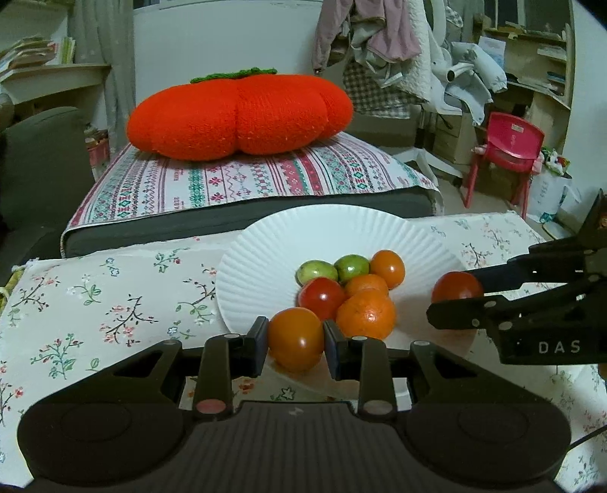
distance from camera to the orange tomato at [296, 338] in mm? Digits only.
139
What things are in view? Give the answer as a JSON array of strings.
["black grippers", "white plate", "small round fruits", "floral tablecloth", "pumpkin-like cushion", "patterned cover", "red chair", "clothes", "shelves", "curtain"]
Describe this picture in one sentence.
A black gripper holds a small round orange fruit above a white plate of small fruits on a floral tablecloth, with another black gripper at the right and a cluttered room behind.
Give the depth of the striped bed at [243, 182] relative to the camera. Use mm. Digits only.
343
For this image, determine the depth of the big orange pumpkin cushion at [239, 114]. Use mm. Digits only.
309
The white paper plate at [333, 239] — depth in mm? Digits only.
288
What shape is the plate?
Round, with a ridged rim
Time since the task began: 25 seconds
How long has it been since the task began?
It has been 25 seconds since the task began.
